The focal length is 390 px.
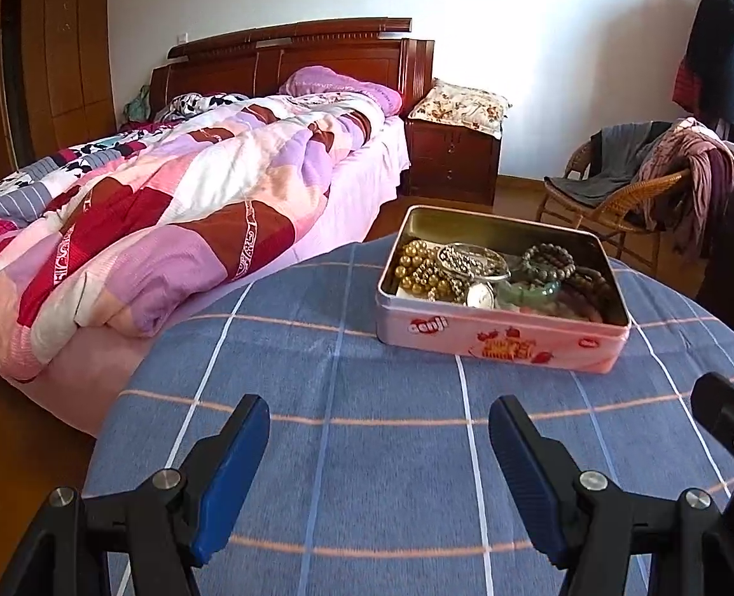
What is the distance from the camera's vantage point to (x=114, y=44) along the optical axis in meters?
2.342

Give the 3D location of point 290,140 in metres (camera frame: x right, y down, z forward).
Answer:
(-0.193, -0.395, 0.912)

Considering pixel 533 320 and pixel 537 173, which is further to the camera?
pixel 537 173

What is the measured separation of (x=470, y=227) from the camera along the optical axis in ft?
1.294

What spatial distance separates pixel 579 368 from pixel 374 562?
0.210 meters

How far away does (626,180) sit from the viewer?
3.717ft

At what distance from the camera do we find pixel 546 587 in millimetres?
142

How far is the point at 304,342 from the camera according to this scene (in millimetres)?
299

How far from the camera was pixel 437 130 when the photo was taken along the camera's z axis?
197.2 centimetres

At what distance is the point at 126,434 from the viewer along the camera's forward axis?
214 millimetres

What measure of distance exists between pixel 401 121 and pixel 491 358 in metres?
1.999

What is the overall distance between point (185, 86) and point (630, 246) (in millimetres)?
2873

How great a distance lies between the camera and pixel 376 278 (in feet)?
1.226

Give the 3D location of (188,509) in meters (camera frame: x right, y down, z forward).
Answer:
(-0.036, 0.043, 0.065)

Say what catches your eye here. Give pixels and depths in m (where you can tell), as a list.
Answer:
- silver bangle [476, 262]
- blue checked cloth [361, 471]: 0.212 m

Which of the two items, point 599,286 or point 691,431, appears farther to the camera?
point 599,286

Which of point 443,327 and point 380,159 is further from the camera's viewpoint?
point 380,159

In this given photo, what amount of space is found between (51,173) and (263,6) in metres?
1.980
